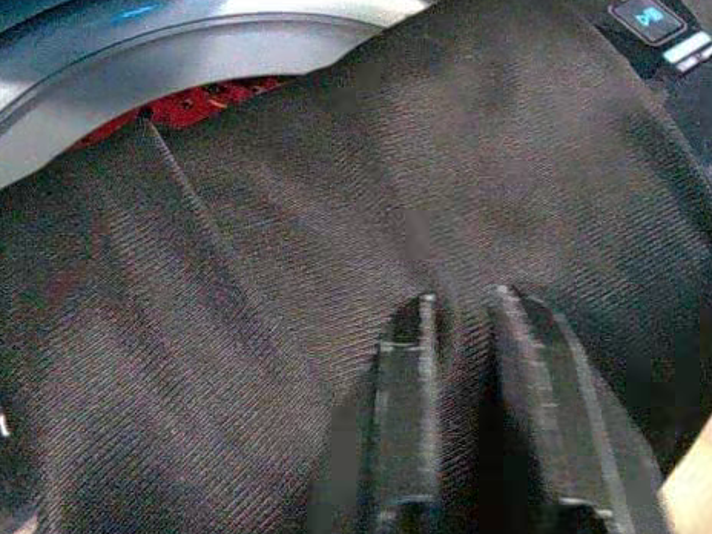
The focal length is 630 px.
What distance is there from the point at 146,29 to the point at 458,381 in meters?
0.32

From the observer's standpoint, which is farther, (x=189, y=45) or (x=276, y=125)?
(x=189, y=45)

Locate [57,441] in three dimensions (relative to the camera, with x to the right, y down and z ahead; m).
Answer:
(-0.044, 0.025, 0.094)

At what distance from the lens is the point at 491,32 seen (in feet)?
0.46

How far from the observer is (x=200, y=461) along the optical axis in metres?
0.09

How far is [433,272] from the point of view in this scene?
0.11 m

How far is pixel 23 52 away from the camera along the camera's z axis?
1.022 feet

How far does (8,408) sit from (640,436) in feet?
0.30

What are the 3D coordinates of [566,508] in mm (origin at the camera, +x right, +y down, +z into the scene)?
(22, 25, 65)

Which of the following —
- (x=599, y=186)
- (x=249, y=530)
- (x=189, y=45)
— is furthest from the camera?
(x=189, y=45)

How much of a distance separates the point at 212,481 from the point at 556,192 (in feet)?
0.27

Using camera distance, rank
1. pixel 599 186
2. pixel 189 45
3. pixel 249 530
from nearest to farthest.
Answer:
pixel 249 530 < pixel 599 186 < pixel 189 45

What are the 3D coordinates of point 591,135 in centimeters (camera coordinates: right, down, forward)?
(5.0, -2.8, 12.8)

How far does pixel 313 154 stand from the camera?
0.12 m

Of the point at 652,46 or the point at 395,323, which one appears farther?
the point at 652,46

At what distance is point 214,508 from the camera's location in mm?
91

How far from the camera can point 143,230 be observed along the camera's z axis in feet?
0.37

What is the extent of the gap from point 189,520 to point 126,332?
3.2 cm

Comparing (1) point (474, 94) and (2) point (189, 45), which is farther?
(2) point (189, 45)

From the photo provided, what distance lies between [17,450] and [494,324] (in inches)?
2.97

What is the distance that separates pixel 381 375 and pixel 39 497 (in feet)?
0.17

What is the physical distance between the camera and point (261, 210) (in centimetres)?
11.5

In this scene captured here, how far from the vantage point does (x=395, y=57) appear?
137 mm
